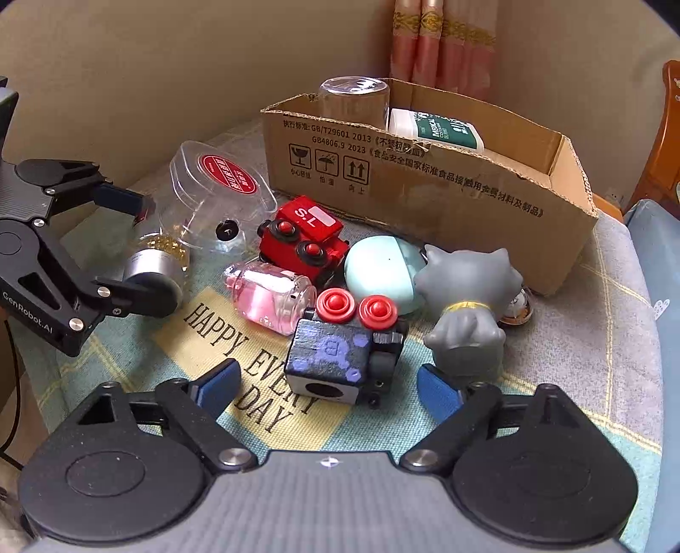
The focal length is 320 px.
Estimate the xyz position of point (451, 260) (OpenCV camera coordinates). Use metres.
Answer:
(0.065, -0.017, 0.162)

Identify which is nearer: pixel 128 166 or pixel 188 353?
pixel 188 353

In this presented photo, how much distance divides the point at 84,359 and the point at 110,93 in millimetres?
283

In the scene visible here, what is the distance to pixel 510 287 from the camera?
144 millimetres

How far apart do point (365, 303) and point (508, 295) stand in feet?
0.246

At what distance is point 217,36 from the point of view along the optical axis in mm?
295

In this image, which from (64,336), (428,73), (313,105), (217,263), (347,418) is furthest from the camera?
(428,73)

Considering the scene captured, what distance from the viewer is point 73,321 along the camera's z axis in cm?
10.1

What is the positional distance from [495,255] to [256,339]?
0.460ft

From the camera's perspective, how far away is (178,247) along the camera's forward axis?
0.579ft

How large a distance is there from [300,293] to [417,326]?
70mm

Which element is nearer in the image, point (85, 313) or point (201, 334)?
point (85, 313)

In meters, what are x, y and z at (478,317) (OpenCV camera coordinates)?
(0.065, 0.011, 0.128)

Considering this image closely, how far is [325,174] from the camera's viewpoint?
22.5 cm

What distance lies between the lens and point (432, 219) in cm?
20.2

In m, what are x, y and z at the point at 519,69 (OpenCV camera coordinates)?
(0.739, -0.870, 0.836)

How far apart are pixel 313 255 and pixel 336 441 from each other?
98mm

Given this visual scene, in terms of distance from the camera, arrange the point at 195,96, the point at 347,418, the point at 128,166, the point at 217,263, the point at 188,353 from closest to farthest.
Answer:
the point at 347,418
the point at 188,353
the point at 217,263
the point at 128,166
the point at 195,96

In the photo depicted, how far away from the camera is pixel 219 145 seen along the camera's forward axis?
34.8 centimetres

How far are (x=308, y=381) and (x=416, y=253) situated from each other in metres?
0.107

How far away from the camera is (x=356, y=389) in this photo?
129 mm

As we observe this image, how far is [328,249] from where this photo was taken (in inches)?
7.35
